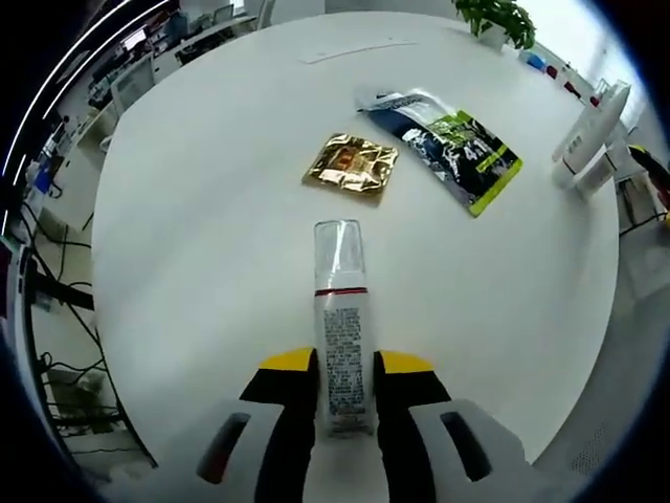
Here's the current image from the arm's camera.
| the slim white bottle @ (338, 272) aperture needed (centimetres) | 2.9 |
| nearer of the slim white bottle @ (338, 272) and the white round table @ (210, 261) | slim white bottle |
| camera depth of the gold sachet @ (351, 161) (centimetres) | 17.4 |
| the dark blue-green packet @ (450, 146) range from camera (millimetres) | 176 |
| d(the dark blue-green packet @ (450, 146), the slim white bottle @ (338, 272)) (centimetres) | 16.6 |
